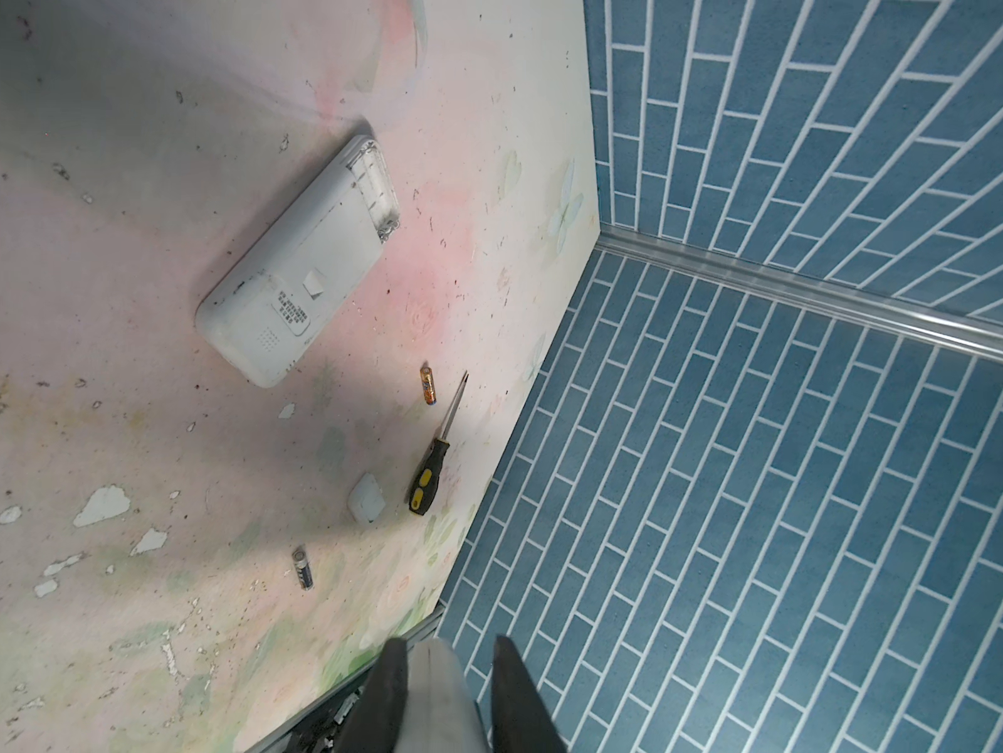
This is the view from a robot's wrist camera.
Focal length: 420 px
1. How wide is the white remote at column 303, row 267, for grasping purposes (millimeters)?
53 mm
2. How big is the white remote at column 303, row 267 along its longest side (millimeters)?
135 mm
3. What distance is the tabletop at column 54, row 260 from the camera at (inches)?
5.7 in
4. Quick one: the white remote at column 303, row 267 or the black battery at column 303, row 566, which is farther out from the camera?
The black battery
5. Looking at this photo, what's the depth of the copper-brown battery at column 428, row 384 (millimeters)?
402 mm
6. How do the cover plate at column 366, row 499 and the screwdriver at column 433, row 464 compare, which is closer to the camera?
The cover plate
